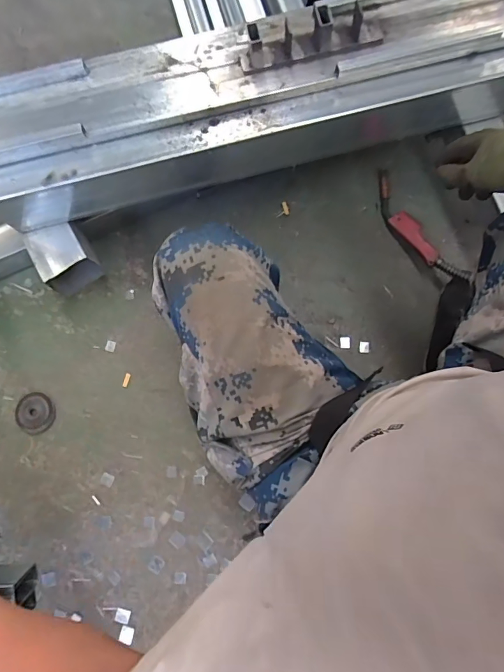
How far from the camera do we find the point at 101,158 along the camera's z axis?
0.740m

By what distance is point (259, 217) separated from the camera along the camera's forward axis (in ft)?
3.347

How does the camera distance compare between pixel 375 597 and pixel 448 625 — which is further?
pixel 375 597

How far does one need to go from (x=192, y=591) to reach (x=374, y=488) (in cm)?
80.5

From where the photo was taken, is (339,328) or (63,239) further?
(339,328)

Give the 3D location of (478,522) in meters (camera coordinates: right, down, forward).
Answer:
(0.092, 0.076, 0.172)

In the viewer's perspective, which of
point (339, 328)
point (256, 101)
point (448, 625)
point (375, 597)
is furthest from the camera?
point (339, 328)

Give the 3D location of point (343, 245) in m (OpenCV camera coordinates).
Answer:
(0.214, -0.211, 0.992)

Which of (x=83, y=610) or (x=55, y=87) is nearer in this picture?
(x=55, y=87)

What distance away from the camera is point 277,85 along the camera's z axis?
0.720 metres

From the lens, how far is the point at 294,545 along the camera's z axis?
23.4cm

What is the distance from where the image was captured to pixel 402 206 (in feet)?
3.194

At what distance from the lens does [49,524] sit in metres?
0.905

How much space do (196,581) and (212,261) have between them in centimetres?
71.8

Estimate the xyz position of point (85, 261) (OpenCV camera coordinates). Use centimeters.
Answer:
(-33.4, -14.9, 85.2)

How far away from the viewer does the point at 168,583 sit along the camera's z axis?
0.885m

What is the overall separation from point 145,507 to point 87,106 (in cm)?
78.1

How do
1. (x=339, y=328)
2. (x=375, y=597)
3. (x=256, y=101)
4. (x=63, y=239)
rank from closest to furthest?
(x=375, y=597) → (x=256, y=101) → (x=63, y=239) → (x=339, y=328)

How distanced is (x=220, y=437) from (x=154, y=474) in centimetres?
45.1

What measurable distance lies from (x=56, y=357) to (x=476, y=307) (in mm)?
859

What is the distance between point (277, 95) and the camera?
73.1 cm

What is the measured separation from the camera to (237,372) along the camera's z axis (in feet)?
1.631

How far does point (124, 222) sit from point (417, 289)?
0.686 metres
